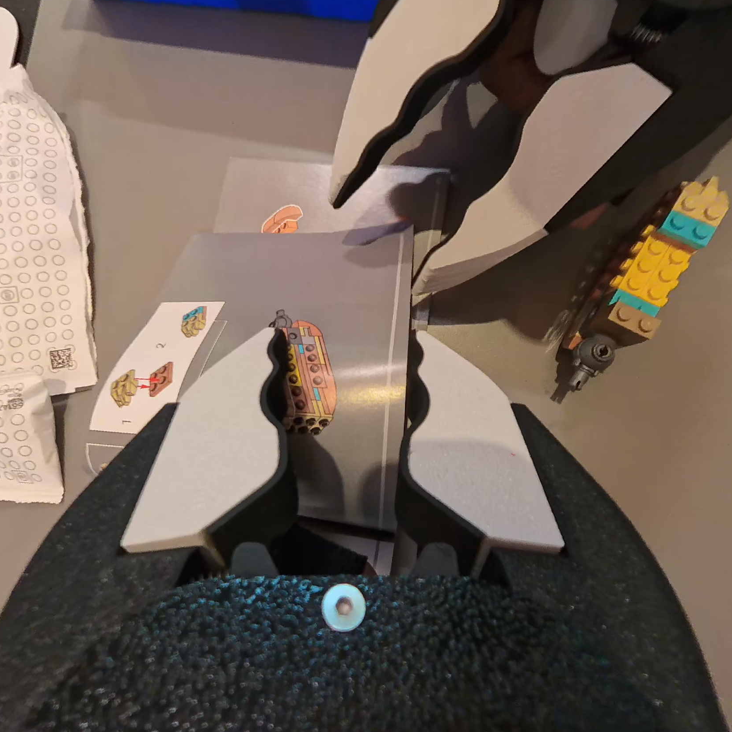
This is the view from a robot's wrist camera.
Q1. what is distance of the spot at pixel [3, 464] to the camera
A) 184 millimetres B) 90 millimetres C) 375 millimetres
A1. A)

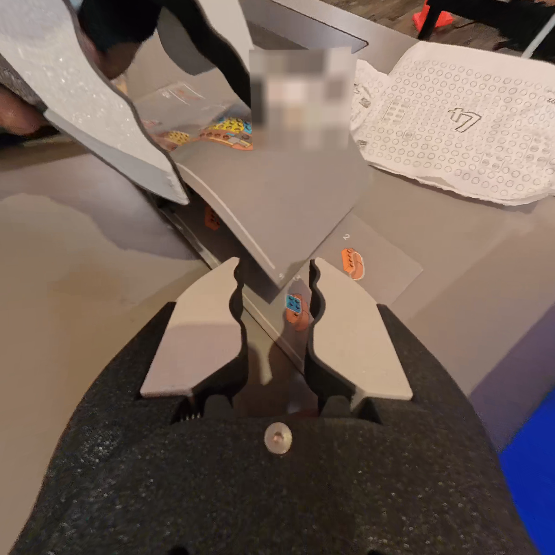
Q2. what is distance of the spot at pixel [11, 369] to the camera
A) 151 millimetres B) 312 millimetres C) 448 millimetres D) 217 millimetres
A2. A)

